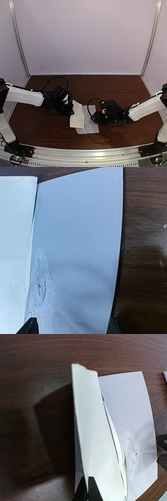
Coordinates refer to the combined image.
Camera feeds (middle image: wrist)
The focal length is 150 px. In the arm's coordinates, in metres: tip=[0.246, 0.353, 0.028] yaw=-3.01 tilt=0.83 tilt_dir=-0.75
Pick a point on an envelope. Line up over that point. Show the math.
Envelope: at (77, 243)
Where the gripper would land: (84, 320)
Offset right in the picture ≈ -0.004 m
Offset up in the picture ≈ 0.061 m
Picture right, in the arm's axes = (cos(yaw), sin(yaw)) = (cos(-3.01), sin(-3.01)) = (-0.991, -0.131)
Picture up, in the arm's axes = (-sin(yaw), cos(yaw)) = (0.131, -0.991)
Move = offset right · picture right + offset up · picture up = -0.004 · (-0.991, -0.131) + 0.061 · (0.131, -0.991) = (0.012, -0.060) m
New position = tip + move = (0.246, 0.353) + (0.012, -0.060) = (0.258, 0.293) m
Length of the move = √(0.012² + (-0.060)²) = 0.061 m
Lined up before the move (within 0.02 m)? 0.061 ≥ 0.02, so no
